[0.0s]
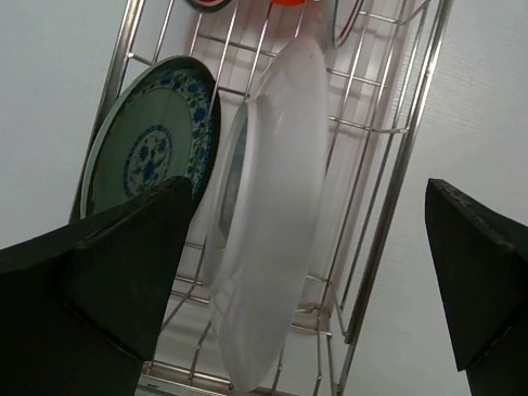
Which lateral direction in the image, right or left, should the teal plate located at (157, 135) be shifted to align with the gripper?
Right.
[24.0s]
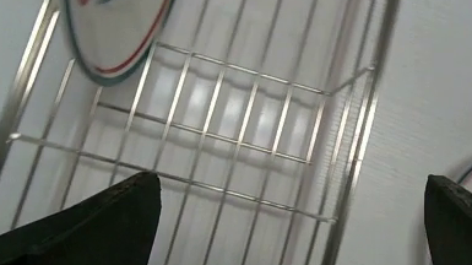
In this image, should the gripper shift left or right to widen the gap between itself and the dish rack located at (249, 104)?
Right.
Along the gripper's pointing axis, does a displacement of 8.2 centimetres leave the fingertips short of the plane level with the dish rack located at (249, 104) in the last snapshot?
Yes.
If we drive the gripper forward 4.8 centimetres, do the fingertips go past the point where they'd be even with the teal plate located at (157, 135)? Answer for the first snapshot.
No.
